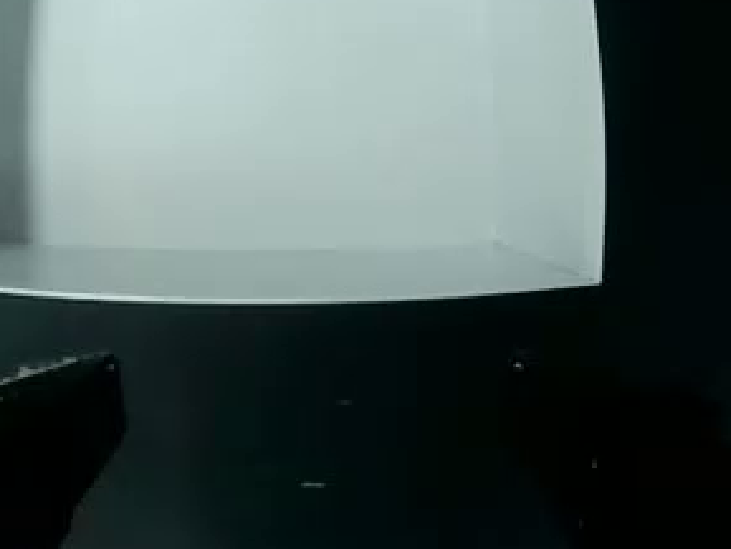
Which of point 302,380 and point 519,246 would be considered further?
point 302,380

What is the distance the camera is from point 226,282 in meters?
0.247

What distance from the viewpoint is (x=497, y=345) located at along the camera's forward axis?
0.372 meters

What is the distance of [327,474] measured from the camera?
0.380 metres

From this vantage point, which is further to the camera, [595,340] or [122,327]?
[595,340]

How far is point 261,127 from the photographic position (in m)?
0.327

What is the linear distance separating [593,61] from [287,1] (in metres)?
0.205

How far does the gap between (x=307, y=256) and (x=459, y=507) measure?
241 millimetres

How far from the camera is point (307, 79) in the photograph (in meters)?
0.324

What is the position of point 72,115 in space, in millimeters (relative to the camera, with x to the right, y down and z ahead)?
(-199, -103, 312)

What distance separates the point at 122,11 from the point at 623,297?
0.418 m

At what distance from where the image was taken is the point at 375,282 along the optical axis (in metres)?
0.248

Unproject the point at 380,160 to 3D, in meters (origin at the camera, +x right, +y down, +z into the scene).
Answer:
(0.010, -0.073, 0.339)

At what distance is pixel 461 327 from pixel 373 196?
0.361 ft

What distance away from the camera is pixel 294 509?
38.4cm

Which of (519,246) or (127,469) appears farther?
(127,469)

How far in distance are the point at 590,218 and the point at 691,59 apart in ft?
0.837

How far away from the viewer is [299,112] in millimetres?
328

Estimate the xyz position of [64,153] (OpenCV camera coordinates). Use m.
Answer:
(-0.205, -0.077, 0.316)

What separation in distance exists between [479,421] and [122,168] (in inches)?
12.15

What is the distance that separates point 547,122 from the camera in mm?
258
